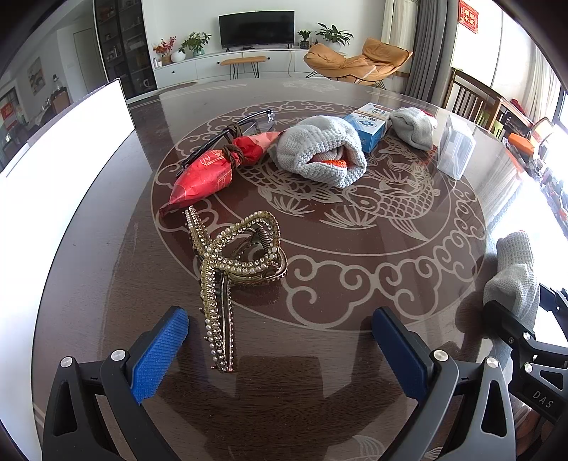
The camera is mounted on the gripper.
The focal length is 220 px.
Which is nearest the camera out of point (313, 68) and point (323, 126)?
Point (323, 126).
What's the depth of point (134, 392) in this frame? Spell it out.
Five centimetres.
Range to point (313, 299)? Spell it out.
Twelve centimetres.
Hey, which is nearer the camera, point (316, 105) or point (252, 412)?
Point (252, 412).
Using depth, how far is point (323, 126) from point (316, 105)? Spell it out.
Seventeen centimetres.
